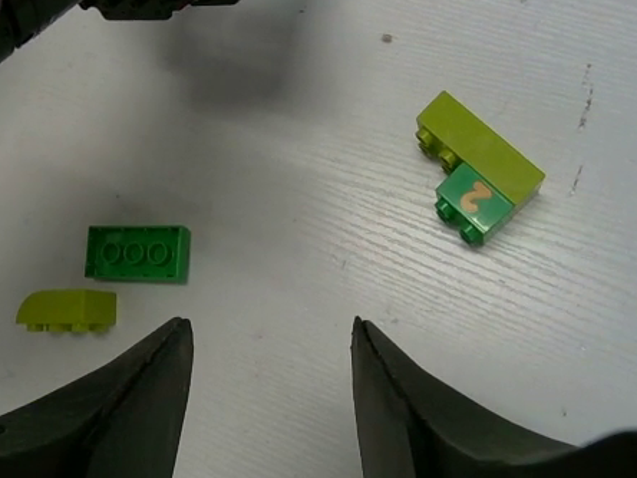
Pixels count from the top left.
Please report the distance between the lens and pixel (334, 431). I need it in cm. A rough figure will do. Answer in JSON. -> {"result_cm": 29}
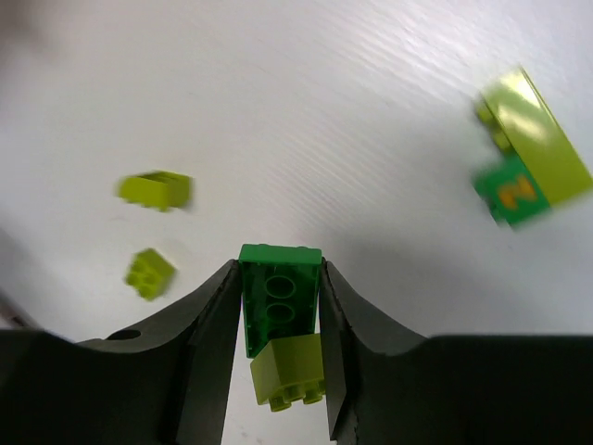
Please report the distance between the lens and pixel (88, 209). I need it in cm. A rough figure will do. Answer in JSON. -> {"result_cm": 34}
